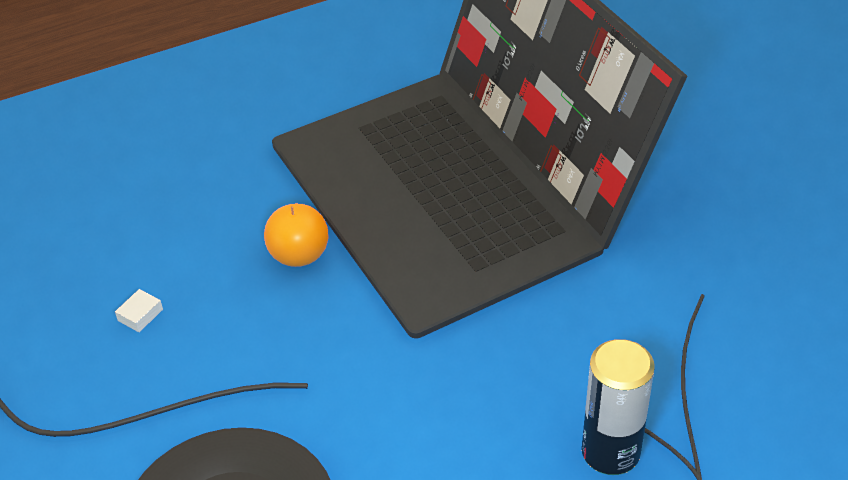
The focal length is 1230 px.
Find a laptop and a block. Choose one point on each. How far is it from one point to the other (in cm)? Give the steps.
Laptop: at (491, 157), depth ≈ 137.7 cm
Block: at (139, 310), depth ≈ 123.5 cm
Gap across the image ≈ 39.7 cm
Depth gap = 137.7 − 123.5 = 14.2 cm
Total distance = √(gap across the image² + depth gap²) = √(39.7² + 14.2²) = 42.2 cm
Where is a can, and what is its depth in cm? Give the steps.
Position in the image: (616, 406)
Edges: (586, 404), (647, 410)
Apparent span = √((647 − 586)² + (410 − 404)²) = 61 px
Real span ≈ 5.1 cm
Distance from the camera = focal length × real span ÷ apparent span = 1230 × 5.1 ÷ 61 = 102.8 cm
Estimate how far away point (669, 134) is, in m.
1.413
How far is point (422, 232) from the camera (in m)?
1.301
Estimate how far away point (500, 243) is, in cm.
128.4
